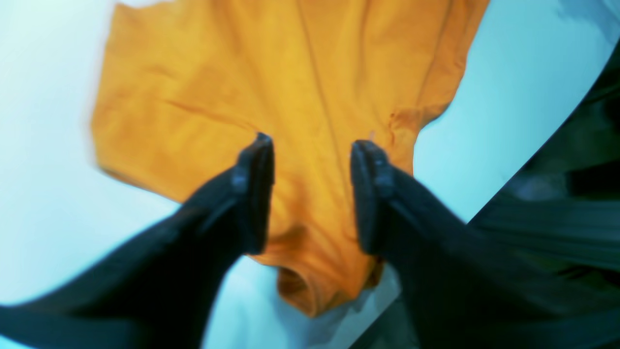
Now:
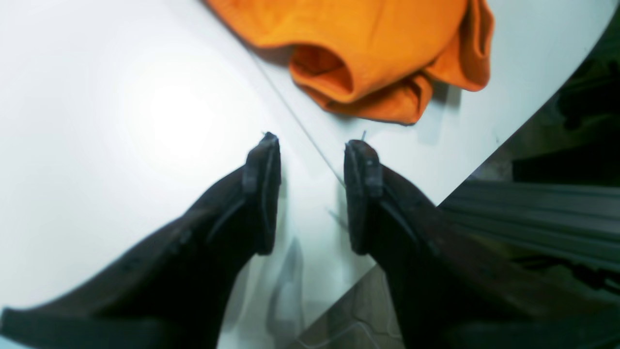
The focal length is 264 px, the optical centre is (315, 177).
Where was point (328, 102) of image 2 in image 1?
hidden
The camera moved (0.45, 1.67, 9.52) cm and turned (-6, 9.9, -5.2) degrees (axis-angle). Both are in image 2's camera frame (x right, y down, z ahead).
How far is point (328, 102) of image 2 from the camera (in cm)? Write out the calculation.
Same point in image 1: hidden, so can't triangulate
Depth by eye ≈ 17.0 cm
